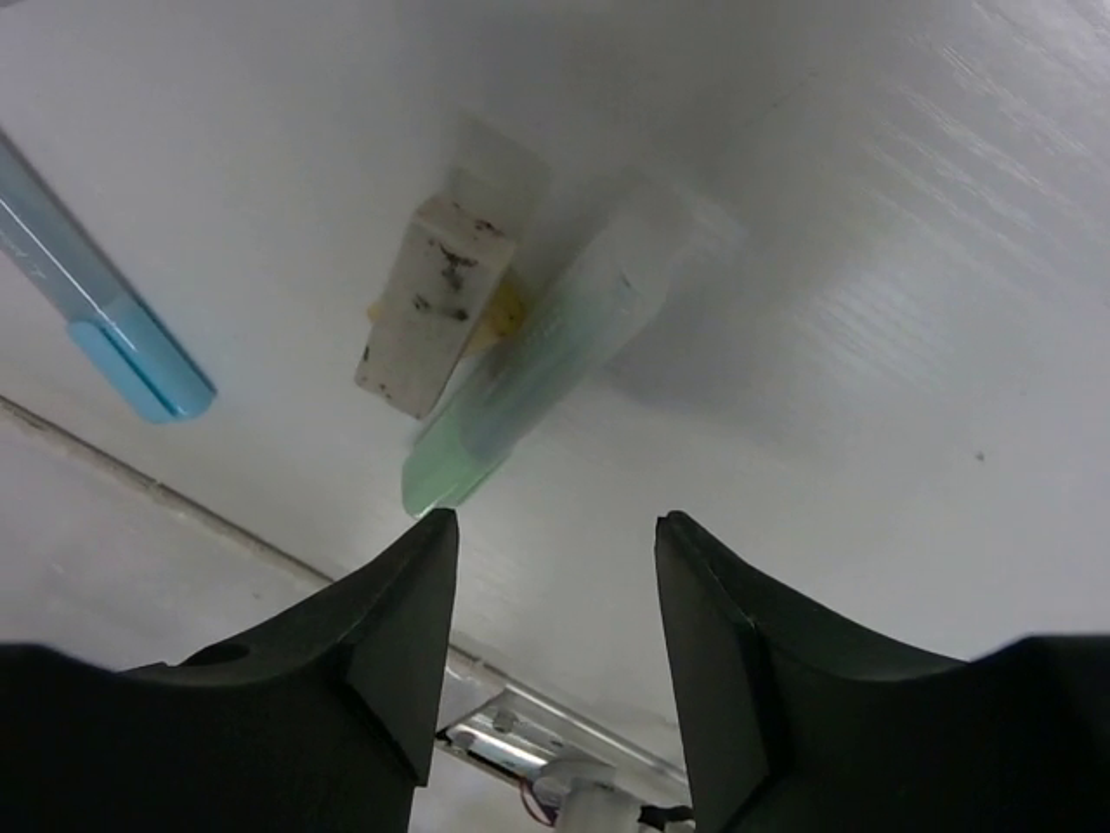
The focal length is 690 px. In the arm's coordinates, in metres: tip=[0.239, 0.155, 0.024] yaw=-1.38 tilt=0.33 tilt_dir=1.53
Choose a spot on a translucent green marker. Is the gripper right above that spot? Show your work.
Translucent green marker: at (521, 373)
Where the gripper would land: (608, 395)
Error right in the image: about -0.019 m
Error up in the image: about 0.013 m
Image right, in the arm's axes = (cos(yaw), sin(yaw)) = (cos(-1.38), sin(-1.38)) = (0.190, -0.982)
Image up, in the arm's axes = (-sin(yaw), cos(yaw)) = (0.982, 0.190)
Move = error right * image right + error up * image up = -0.019 * (0.190, -0.982) + 0.013 * (0.982, 0.190) = (0.009, 0.021) m
Target = tip + move = (0.239, 0.155) + (0.009, 0.021) = (0.248, 0.176) m
Length of the move = sqrt(0.009^2 + 0.021^2) = 0.023 m
Lined up (within 0.02 m)? 0.023 >= 0.02, so no
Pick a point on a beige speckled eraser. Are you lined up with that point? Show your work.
Beige speckled eraser: at (434, 306)
Where the gripper would land: (608, 395)
Error right in the image: about -0.034 m
Error up in the image: about 0.037 m
Image right, in the arm's axes = (cos(yaw), sin(yaw)) = (cos(-1.38), sin(-1.38)) = (0.190, -0.982)
Image up, in the arm's axes = (-sin(yaw), cos(yaw)) = (0.982, 0.190)
Move = error right * image right + error up * image up = -0.034 * (0.190, -0.982) + 0.037 * (0.982, 0.190) = (0.030, 0.040) m
Target = tip + move = (0.239, 0.155) + (0.030, 0.040) = (0.269, 0.195) m
Length of the move = sqrt(0.030^2 + 0.040^2) = 0.050 m
Lined up (within 0.02 m)? 0.050 >= 0.02, so no
